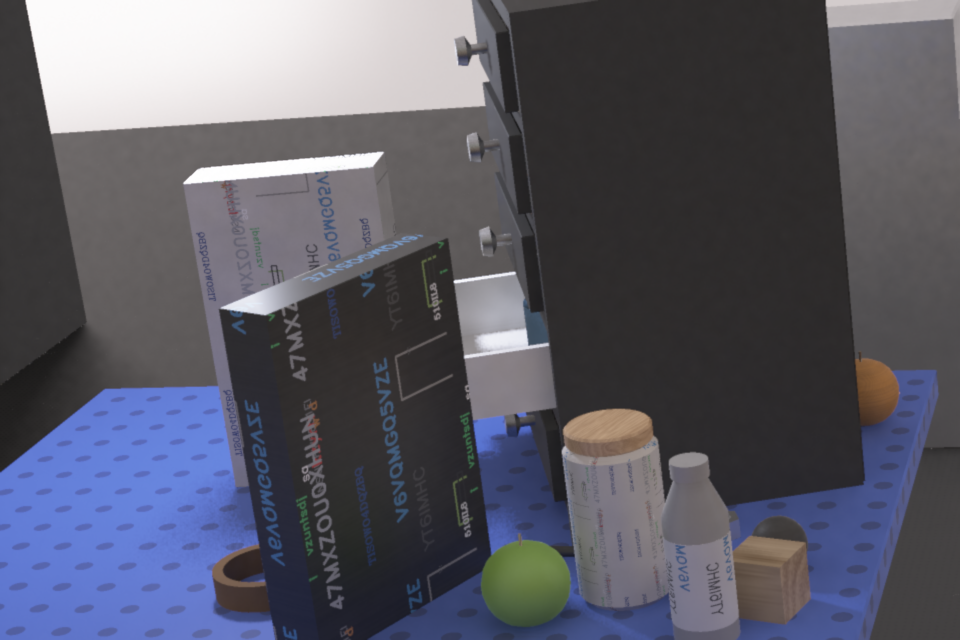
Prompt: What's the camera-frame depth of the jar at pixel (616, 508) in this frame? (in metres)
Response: 1.78 metres

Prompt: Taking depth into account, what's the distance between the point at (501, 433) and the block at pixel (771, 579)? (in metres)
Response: 0.55 metres

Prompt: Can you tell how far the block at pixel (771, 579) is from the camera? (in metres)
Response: 1.74 metres

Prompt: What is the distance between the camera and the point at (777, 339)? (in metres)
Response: 1.95 metres

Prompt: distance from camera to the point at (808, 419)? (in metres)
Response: 1.98 metres

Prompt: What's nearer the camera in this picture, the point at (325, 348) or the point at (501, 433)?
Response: The point at (325, 348)

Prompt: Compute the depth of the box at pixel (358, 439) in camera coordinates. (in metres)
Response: 1.79 metres

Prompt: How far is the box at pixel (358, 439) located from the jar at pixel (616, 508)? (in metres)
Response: 0.21 metres

